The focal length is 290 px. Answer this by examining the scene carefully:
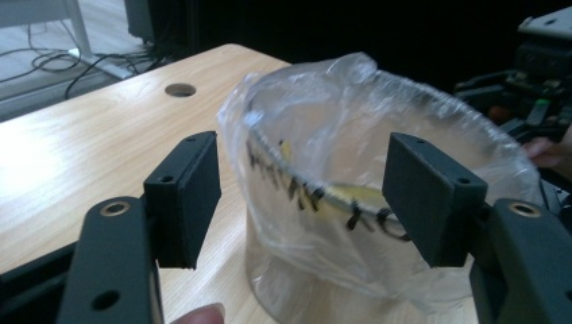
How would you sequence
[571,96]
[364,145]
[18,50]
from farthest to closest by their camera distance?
[18,50] → [571,96] → [364,145]

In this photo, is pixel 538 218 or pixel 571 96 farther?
pixel 571 96

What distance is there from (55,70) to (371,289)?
6.765 ft

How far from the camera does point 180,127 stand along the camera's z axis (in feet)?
1.322

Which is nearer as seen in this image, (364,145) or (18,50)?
(364,145)

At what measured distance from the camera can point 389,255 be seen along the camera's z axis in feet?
0.426

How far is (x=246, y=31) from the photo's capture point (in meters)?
1.495

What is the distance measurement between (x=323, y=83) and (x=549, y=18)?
9.02 inches

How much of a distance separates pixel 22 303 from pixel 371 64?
23.8cm

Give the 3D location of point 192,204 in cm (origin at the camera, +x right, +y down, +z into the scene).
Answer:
(-2.6, 1.2, 8.2)

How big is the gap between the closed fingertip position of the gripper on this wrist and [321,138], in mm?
121

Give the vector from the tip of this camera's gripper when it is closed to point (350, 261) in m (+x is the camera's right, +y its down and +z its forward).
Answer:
(0.026, 0.052, 0.031)

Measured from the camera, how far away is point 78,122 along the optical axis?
1.244 feet

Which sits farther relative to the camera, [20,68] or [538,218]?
[20,68]

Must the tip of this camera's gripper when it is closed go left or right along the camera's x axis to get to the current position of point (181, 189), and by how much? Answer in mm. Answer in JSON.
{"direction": "left", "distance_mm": 31}

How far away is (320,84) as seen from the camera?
220 millimetres

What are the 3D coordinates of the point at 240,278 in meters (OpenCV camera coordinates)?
(-0.039, 0.101, 0.252)

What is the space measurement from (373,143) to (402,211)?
14.6 cm

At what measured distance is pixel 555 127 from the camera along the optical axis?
24.6 centimetres

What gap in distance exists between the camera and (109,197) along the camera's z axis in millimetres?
296

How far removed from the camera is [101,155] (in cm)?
33.9

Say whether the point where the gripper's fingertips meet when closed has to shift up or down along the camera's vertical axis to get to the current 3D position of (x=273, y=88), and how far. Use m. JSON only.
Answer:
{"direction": "up", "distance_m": 0.044}

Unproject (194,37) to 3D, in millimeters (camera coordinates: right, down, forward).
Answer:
(-473, -649, 1514)

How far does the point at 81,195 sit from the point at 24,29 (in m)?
2.380

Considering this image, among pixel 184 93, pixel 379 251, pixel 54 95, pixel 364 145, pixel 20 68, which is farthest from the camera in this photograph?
pixel 20 68

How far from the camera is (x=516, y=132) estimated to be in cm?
25.1

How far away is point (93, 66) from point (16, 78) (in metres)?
0.352
